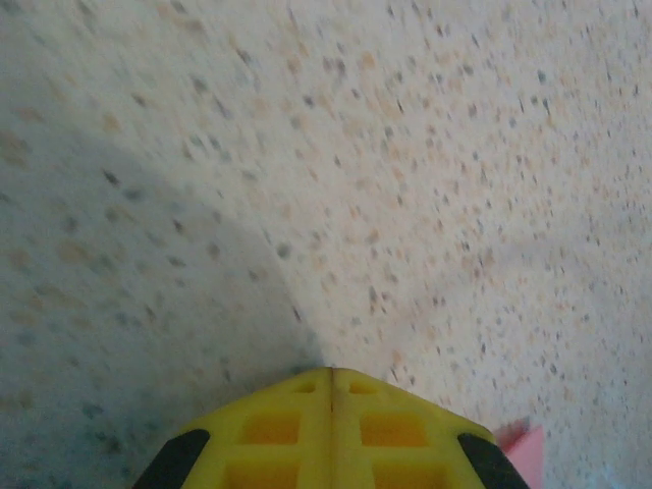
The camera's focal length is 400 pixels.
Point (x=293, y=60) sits 85 mm from the camera.
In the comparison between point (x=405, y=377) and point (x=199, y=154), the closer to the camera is point (x=199, y=154).
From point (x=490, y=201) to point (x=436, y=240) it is 26 mm.
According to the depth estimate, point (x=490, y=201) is 123 mm from the camera.
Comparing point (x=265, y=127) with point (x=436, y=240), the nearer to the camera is point (x=265, y=127).
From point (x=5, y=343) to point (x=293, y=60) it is 75 mm.
